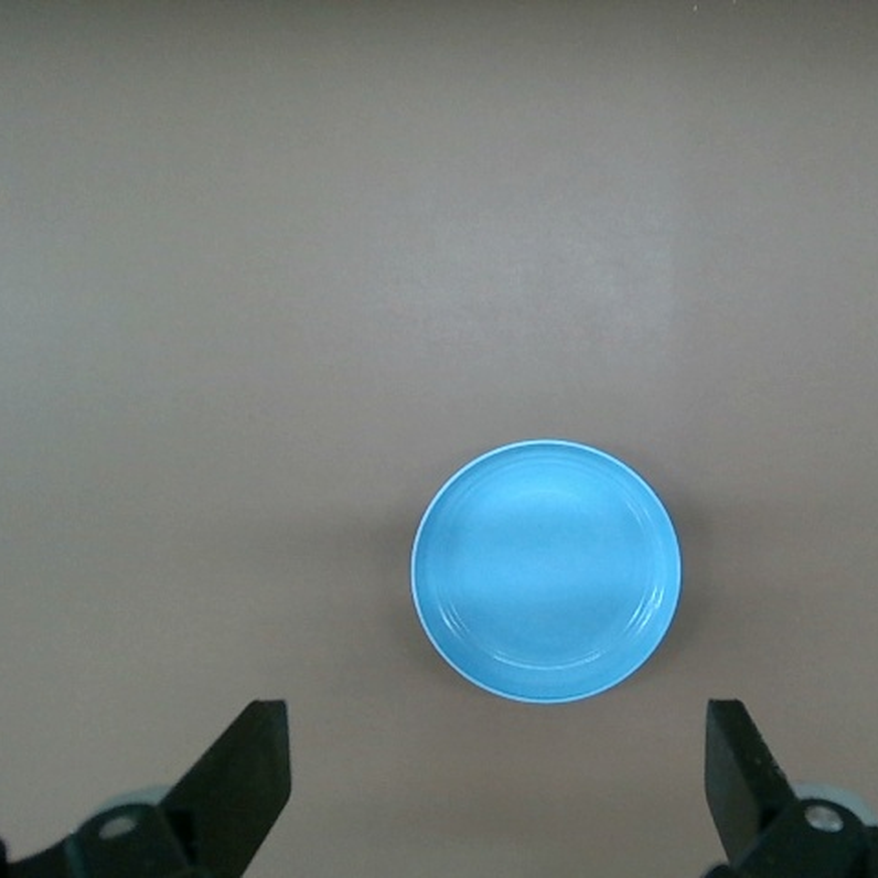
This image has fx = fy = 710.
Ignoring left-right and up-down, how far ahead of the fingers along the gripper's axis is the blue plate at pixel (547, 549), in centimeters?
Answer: 37
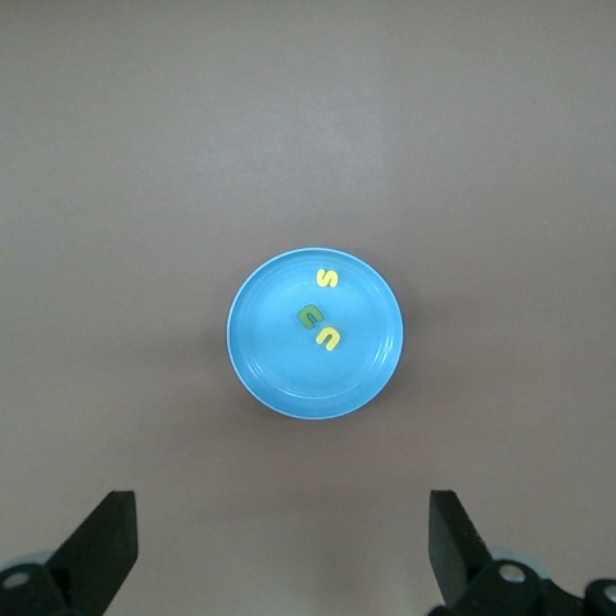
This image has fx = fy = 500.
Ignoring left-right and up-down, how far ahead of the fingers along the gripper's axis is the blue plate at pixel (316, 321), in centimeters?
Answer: 41
